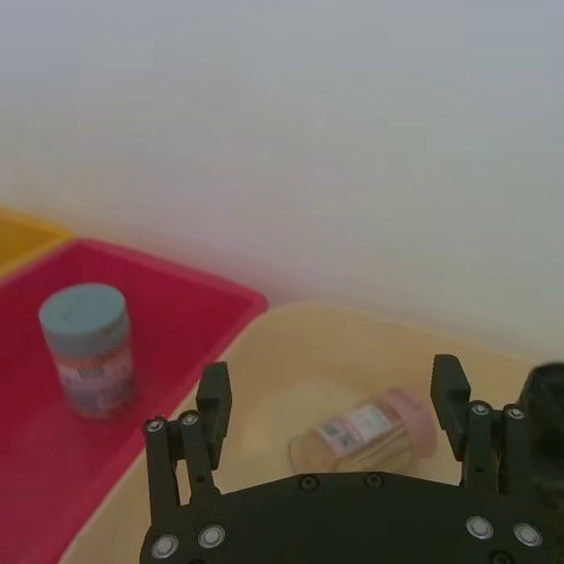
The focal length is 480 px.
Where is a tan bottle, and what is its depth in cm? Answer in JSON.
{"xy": [364, 427], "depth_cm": 24.4}
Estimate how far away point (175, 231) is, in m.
0.407
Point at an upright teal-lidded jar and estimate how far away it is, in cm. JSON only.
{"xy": [89, 351], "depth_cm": 28.2}
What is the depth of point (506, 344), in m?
0.332
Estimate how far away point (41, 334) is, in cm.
36.3
